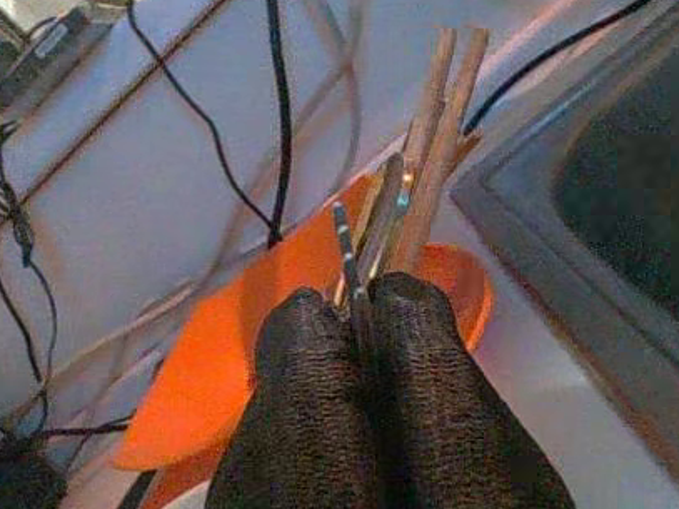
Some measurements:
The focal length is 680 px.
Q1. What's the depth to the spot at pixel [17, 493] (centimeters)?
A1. 51.4 cm

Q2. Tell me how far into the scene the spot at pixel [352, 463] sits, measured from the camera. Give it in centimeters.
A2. 6.3 cm

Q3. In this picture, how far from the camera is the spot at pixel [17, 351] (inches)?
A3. 21.8 in

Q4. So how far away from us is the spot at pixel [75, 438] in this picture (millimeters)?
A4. 564 mm

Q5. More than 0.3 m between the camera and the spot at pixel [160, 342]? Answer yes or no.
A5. yes

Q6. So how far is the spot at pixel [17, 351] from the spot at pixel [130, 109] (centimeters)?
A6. 23.6 cm

